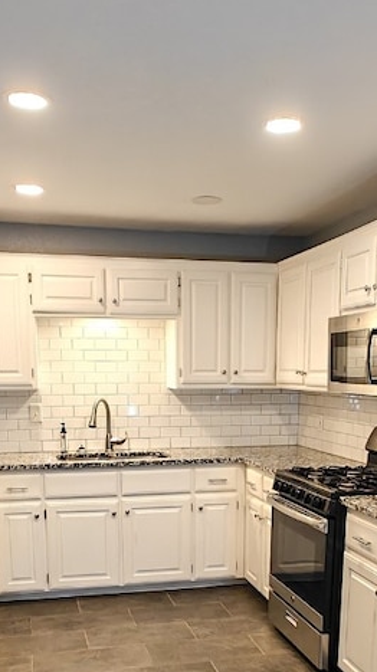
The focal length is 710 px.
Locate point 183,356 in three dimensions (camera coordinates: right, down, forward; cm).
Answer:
(-3, 18, 500)

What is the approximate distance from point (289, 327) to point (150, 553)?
5.86 ft

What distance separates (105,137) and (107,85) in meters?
0.56

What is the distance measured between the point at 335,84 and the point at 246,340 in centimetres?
248

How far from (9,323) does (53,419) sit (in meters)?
0.75

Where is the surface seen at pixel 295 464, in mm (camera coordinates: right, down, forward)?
(688, 831, 4469)

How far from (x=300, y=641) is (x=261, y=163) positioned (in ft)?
7.89

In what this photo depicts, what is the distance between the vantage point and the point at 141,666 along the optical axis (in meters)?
3.38

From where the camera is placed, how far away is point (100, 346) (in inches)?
206

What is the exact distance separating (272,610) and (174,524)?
997mm

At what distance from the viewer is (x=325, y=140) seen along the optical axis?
3375 millimetres

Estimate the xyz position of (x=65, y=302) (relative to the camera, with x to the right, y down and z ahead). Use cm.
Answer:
(-80, -17, 487)

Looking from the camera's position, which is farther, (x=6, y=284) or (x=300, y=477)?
(x=6, y=284)

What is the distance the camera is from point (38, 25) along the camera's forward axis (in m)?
2.39

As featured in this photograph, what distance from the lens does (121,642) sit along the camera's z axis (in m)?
3.72

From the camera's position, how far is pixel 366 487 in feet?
11.3

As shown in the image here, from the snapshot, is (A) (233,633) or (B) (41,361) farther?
(B) (41,361)

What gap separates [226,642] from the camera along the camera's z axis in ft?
12.2

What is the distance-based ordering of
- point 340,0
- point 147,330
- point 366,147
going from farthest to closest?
point 147,330 > point 366,147 > point 340,0

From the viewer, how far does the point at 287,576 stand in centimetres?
375

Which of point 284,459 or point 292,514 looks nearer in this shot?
point 292,514

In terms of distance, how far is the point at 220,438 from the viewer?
5.38 meters

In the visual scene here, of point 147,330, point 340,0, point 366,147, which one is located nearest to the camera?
point 340,0
